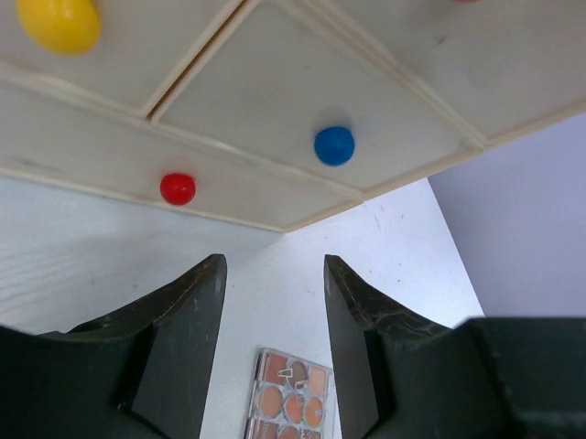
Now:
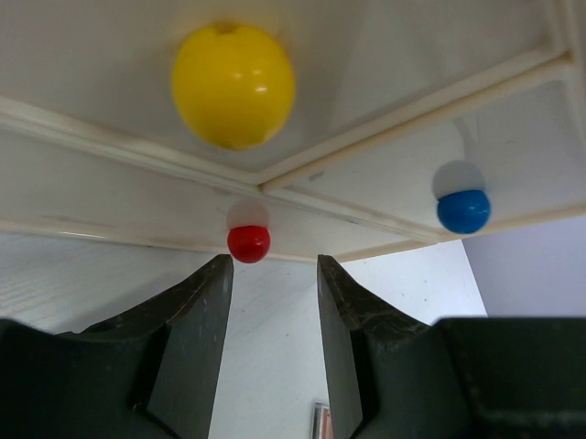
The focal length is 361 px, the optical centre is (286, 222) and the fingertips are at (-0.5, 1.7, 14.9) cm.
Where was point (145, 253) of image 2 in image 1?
[101, 205]
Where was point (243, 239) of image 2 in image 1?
[171, 185]
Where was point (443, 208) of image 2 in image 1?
[319, 145]
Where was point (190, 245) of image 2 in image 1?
[141, 201]
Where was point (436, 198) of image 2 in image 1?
[313, 134]
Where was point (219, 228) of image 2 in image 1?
[153, 177]
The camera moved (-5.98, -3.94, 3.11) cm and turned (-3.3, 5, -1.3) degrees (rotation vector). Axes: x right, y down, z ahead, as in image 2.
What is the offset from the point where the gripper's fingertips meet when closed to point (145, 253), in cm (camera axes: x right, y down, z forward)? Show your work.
Match in image 1: (101, 205)
Lens distortion: small
Corrected for the turn = (101, 205) rotated by (3.3, -5, 1.3) degrees = (59, 178)
Shift in x = 59 − 145 = -86 px
Pixels from centre = 59 − 286 = -227 px
Depth = (focal length × move right − pixels from centre × move ahead) / shift = (361 × (-5.98) − (-227) × 3.11) / (-86) = (-2158.78 − (-705.97)) / (-86) = -1452.81 / (-86) = 16.9 cm
Right of the camera = (x − centre x) × depth / focal length = (145 − 286) × 16.9 / 361 = -6.6 cm
Down from the camera = (y − centre y) × depth / focal length = (253 − 222) × 16.9 / 361 = 1.5 cm
From the fingertips = (right, down, depth) − fingertips = (-6.6, 1.5, 16.9) − (-0.5, 1.7, 14.9) = (-6.1, -0.2, 2.0) cm
Would the fingertips close on that exact spot? no
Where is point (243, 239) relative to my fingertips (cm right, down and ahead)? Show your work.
Match in image 1: (171, 185)
Lens distortion: small
Corrected for the turn = (171, 185) rotated by (3.3, -5, 1.3) degrees = (135, 159)
Shift in x = 135 − 243 = -108 px
Pixels from centre = 135 − 286 = -151 px
Depth = (focal length × move right − pixels from centre × move ahead) / shift = (361 × (-5.98) − (-151) × 3.11) / (-108) = (-2158.78 − (-469.61)) / (-108) = -1689.17 / (-108) = 15.6 cm
Right of the camera = (x − centre x) × depth / focal length = (243 − 286) × 15.6 / 361 = -1.9 cm
Down from the camera = (y − centre y) × depth / focal length = (239 − 222) × 15.6 / 361 = 0.7 cm
From the fingertips = (right, down, depth) − fingertips = (-1.9, 0.7, 15.6) − (-0.5, 1.7, 14.9) = (-1.4, -1.0, 0.7) cm
Would the fingertips close on that exact spot? maybe
